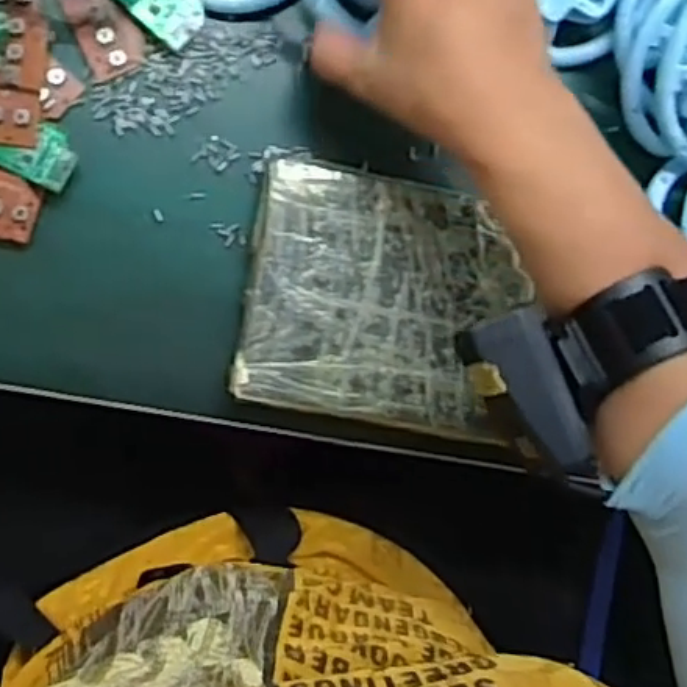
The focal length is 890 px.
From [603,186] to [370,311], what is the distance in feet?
0.419

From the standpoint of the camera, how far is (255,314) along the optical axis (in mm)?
433

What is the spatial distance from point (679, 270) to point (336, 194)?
16.5 centimetres

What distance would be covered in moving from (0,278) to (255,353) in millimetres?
130

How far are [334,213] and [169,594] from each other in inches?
7.89

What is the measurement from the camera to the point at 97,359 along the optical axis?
44.4 cm

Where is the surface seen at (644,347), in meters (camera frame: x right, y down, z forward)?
(0.117, 0.002, 0.354)

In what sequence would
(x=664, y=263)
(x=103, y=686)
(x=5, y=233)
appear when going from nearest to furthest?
(x=103, y=686) < (x=664, y=263) < (x=5, y=233)

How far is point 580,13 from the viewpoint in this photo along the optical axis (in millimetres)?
471

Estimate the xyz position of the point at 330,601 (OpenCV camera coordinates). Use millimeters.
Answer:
(-6, 118, 404)

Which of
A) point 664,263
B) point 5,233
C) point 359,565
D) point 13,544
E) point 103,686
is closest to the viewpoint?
point 103,686

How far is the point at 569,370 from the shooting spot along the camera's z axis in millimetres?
367

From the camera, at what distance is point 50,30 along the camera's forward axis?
42.7 centimetres

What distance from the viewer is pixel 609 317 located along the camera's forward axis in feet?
1.178

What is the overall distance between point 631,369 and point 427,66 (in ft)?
0.499

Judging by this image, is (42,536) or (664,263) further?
(42,536)

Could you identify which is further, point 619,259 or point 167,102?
point 167,102

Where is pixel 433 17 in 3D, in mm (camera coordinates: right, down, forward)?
(37, -135, 375)

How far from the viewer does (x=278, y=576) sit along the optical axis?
423 mm

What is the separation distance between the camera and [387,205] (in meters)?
0.450

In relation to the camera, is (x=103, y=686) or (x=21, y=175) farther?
(x=21, y=175)

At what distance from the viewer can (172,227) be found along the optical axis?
0.446 m

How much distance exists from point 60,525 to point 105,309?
8.64 inches
